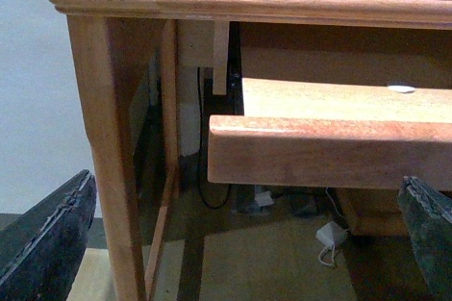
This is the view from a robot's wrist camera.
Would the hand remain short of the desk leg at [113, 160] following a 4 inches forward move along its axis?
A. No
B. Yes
B. Yes
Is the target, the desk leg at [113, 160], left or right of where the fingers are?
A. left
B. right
A. left
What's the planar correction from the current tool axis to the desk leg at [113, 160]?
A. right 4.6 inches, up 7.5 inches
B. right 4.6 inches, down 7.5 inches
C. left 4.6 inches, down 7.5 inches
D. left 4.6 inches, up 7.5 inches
C. left 4.6 inches, down 7.5 inches
